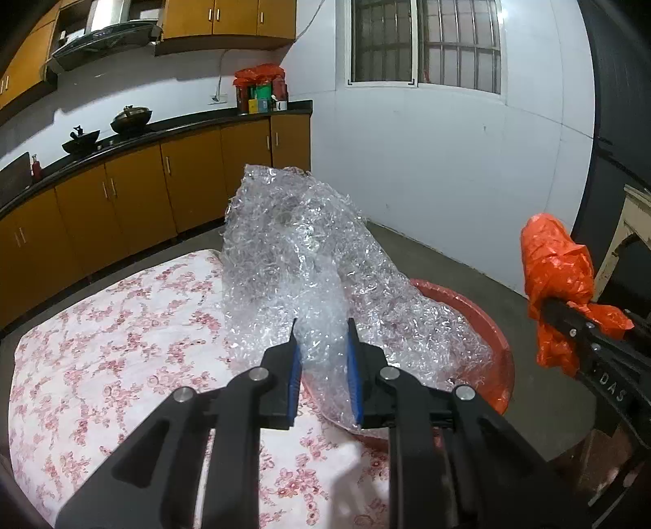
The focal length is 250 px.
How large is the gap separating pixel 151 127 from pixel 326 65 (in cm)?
143.0

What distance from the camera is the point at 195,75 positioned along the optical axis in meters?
1.405

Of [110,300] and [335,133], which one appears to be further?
[335,133]

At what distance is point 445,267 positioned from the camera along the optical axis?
131.4 cm

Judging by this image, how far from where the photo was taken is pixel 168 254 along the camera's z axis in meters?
1.414

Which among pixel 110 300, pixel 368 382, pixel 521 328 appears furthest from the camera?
pixel 521 328

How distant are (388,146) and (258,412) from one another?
161.8 cm

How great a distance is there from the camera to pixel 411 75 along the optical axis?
4.013 feet

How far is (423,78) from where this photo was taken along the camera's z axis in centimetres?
113.6

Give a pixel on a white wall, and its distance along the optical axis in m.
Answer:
(448, 183), 1.218 m

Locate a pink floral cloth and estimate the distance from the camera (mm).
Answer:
(122,326), 296 mm

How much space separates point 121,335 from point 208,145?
4.827 ft

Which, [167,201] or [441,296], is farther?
[167,201]

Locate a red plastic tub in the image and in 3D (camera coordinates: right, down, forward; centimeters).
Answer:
(494, 330), at (25.3, 9.6, 29.9)

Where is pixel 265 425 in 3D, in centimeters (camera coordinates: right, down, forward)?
(-1.8, 4.8, 6.2)

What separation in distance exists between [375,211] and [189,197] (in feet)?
4.210

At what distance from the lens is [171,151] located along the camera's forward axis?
121.6cm

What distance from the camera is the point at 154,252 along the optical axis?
4.699 ft

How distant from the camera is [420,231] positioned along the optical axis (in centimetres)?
149.4

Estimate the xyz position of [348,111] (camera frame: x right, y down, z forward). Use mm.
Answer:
(170, -1077, 1503)
